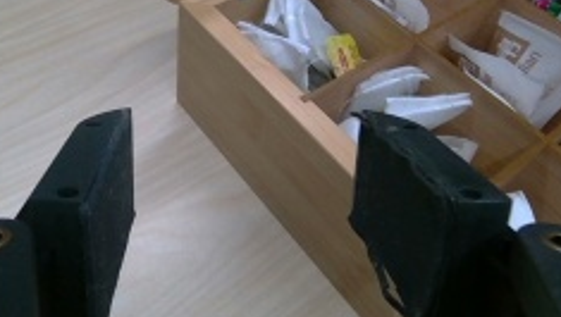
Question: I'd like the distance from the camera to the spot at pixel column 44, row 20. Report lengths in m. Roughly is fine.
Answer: 0.32

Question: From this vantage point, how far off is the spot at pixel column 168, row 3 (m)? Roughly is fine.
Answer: 0.35

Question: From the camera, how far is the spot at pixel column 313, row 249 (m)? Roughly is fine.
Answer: 0.25

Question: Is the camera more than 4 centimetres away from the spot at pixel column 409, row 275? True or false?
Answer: True.

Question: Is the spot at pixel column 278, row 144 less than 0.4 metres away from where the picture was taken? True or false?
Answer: True.

